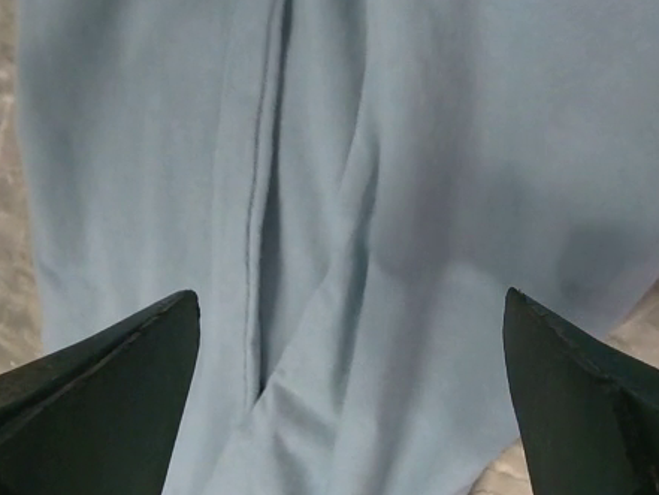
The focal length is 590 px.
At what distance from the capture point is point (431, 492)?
0.767 ft

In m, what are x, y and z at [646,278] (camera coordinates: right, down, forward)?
(0.091, 0.009, 0.162)

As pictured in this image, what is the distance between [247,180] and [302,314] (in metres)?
0.055

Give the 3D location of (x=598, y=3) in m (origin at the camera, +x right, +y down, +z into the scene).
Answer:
(0.067, -0.061, 0.141)

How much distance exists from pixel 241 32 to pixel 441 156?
77mm

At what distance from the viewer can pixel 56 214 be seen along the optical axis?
272mm

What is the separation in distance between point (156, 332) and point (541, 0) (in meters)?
0.123

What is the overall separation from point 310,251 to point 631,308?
0.108 meters

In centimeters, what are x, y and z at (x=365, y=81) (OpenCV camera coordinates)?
(1.1, -5.1, 17.8)

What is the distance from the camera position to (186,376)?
0.468 feet

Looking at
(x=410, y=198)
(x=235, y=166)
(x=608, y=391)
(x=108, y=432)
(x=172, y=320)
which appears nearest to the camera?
(x=608, y=391)

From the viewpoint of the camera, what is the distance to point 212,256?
23.7 cm

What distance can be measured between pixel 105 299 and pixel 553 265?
20.3 centimetres

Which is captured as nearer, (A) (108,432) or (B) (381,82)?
(A) (108,432)

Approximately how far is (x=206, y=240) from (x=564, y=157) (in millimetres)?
138

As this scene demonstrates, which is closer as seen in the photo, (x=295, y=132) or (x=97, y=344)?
(x=97, y=344)

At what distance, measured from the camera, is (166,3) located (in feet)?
0.654

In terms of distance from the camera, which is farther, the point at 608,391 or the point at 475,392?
the point at 475,392

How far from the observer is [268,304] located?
0.234 m

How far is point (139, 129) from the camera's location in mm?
228

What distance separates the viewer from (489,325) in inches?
7.55

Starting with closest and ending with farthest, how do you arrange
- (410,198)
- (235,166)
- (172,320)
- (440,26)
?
(172,320), (440,26), (410,198), (235,166)

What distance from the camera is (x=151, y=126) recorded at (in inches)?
8.84
